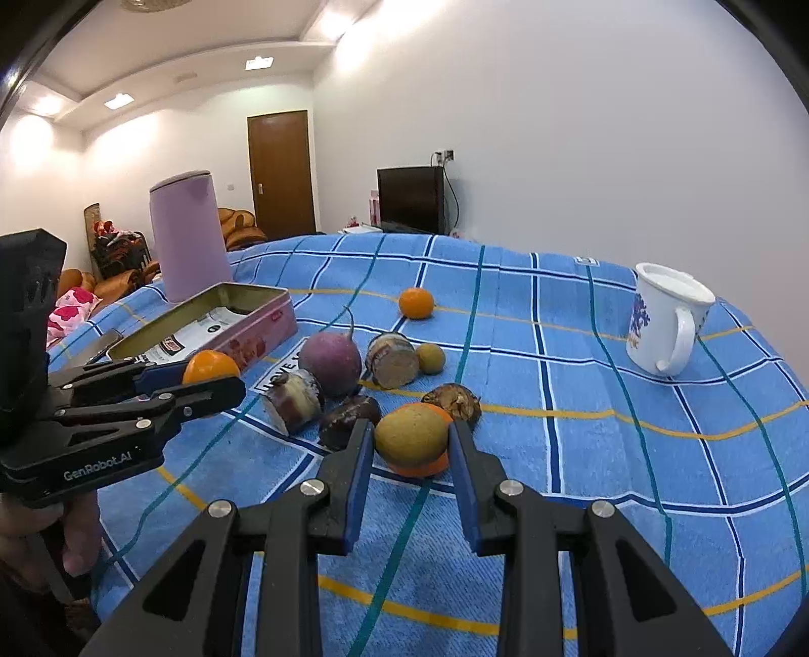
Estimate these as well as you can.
What's the depth of the small olive-brown fruit at x=410, y=437 in this frame (inches)?
Approximately 4.3 in.
In this image, is the small olive-brown fruit at x=410, y=437 narrower than 2 in? Reply YES or NO.
YES.
